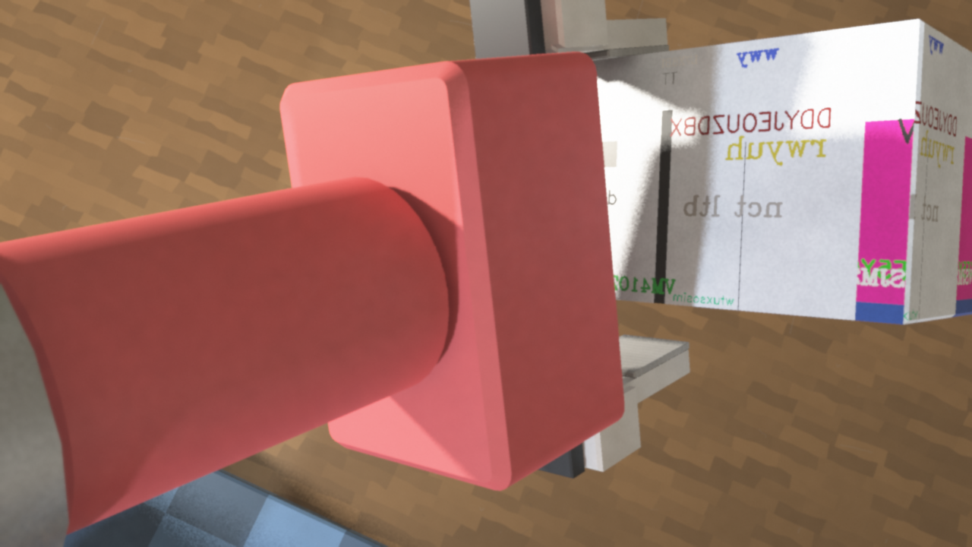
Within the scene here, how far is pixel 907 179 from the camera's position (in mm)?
194

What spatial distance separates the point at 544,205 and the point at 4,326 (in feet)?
0.338

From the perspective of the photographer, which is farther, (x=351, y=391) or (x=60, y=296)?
(x=351, y=391)

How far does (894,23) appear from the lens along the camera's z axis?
19.5 centimetres

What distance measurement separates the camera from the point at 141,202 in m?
1.248

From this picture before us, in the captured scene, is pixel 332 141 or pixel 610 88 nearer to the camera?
pixel 332 141

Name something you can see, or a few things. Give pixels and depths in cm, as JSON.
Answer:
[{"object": "box", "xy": [794, 175], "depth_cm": 21.0}]

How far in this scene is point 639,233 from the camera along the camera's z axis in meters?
0.239

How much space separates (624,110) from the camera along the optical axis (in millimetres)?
241

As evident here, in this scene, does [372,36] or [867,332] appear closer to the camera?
[867,332]

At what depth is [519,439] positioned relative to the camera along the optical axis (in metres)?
0.183

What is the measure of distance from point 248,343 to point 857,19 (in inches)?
53.60

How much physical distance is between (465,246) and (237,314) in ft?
0.158

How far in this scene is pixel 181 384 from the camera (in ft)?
0.438

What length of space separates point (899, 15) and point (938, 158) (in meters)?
1.269

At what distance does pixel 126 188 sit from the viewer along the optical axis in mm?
1253

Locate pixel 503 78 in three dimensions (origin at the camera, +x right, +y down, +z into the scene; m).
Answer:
(0.003, -0.037, 0.174)

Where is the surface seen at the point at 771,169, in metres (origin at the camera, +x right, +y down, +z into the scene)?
(0.067, -0.024, 0.214)
